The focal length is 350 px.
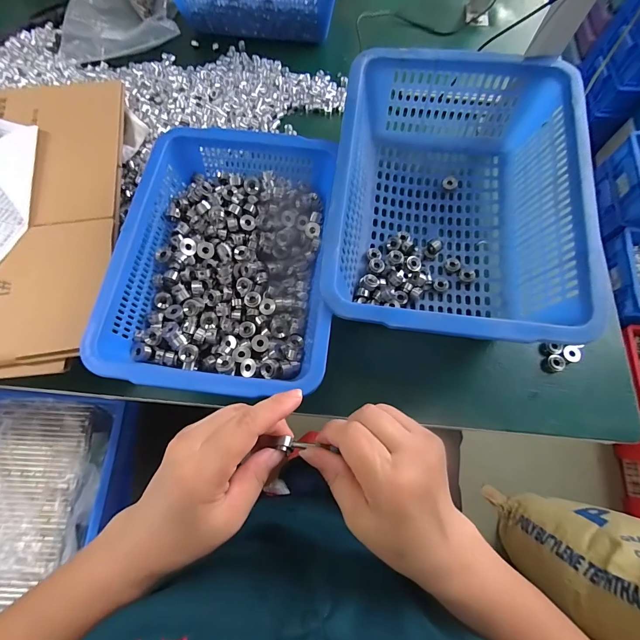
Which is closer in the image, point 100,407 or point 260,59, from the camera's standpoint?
point 260,59

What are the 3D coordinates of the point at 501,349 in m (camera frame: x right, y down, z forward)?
(0.225, 0.036, 0.431)

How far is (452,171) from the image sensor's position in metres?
0.510

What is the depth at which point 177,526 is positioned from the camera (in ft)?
0.710

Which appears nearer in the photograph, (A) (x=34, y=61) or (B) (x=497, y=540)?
(A) (x=34, y=61)

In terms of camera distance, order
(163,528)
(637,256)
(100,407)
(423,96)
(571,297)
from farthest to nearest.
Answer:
1. (637,256)
2. (100,407)
3. (423,96)
4. (571,297)
5. (163,528)

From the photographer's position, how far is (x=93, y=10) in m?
0.601

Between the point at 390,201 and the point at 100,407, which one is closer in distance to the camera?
the point at 390,201

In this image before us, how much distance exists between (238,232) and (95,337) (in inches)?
7.76

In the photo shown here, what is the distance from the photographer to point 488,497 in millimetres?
1030

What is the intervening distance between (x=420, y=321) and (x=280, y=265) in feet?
0.618

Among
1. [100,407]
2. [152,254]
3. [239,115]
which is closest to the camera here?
[152,254]

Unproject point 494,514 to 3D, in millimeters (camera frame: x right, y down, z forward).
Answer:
(515, 572, 1024)

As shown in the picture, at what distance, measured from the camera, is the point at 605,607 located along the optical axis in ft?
2.166

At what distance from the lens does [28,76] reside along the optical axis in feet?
1.794

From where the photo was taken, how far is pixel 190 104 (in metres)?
0.534

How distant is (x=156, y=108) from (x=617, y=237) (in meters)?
1.551

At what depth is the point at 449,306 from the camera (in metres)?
0.448

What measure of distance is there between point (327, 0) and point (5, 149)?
1.679 ft

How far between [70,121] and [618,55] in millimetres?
1846

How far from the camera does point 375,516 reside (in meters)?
0.219

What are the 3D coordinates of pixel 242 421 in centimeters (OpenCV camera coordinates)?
(-5.1, 6.7, 22.9)

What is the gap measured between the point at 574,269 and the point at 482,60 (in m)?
0.282
